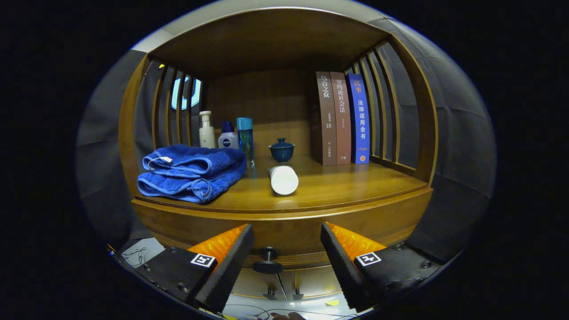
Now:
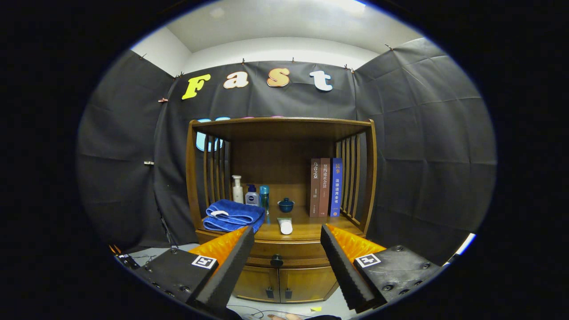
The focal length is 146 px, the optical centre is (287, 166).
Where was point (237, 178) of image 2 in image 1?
[205, 113]
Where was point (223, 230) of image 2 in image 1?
[164, 196]
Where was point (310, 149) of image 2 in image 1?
[310, 76]
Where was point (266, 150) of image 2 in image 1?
[249, 81]
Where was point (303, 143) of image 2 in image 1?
[301, 70]
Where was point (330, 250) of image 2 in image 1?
on the gripper
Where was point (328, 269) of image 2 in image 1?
hidden
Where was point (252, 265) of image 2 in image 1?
hidden
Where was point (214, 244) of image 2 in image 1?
on the gripper
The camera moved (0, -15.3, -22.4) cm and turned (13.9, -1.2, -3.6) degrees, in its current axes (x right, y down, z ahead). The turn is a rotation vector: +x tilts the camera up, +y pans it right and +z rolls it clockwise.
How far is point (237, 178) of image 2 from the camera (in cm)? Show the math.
In image 1: (205, 113)
Lens distortion: too large to triangulate
Depth ≈ 58.8 cm
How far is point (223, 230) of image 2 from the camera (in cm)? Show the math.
In image 1: (164, 196)
Lens distortion: too large to triangulate
Depth ≈ 37.5 cm
